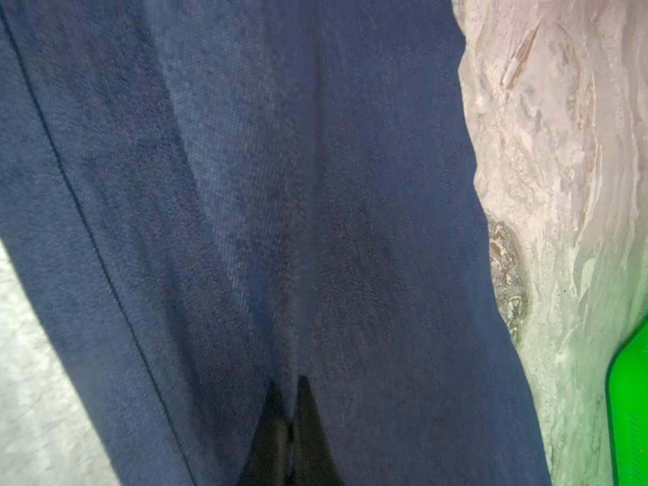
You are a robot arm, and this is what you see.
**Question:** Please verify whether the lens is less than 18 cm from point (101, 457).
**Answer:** yes

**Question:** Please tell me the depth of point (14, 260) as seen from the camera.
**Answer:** 7.6 cm

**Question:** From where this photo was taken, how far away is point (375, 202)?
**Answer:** 14.1 cm

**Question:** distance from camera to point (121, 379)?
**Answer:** 9.4 cm

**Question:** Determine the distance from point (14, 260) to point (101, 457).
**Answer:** 7.8 cm

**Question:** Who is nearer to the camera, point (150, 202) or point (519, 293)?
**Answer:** point (150, 202)

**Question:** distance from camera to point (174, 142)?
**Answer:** 8.9 cm

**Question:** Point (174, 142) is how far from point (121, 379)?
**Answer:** 8.6 cm

